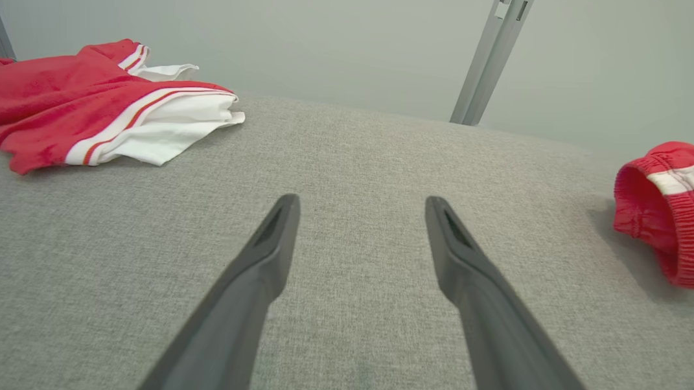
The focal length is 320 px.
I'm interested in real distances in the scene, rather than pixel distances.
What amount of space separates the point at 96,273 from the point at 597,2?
819mm

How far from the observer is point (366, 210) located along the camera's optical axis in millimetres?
236

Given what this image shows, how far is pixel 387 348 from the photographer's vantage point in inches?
6.43

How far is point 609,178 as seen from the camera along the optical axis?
13.49 inches

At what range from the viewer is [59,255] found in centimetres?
17.5

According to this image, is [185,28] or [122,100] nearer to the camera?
[122,100]

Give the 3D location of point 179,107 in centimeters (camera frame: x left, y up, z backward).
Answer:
(14.3, 7.4, -26.6)

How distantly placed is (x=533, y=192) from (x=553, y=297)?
12.0cm

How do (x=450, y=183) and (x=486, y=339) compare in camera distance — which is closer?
(x=486, y=339)

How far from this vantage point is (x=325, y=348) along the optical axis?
0.159 m

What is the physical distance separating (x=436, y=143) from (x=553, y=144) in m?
0.185

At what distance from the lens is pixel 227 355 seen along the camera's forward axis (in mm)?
61

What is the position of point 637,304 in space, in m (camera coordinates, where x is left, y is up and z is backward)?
(-0.196, -0.074, -0.205)

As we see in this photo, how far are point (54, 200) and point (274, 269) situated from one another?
21.4 cm

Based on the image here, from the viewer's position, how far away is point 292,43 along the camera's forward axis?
0.612 meters

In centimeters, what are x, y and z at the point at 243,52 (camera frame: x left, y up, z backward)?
(20.7, 28.7, -62.3)

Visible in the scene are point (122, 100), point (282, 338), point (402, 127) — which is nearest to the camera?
point (282, 338)

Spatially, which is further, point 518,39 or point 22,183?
point 518,39

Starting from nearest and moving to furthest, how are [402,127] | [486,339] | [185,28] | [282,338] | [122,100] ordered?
1. [486,339]
2. [282,338]
3. [122,100]
4. [402,127]
5. [185,28]

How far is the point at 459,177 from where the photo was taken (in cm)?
28.8

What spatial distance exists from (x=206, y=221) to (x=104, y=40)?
656 millimetres

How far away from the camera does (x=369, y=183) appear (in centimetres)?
26.3

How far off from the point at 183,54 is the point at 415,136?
541mm
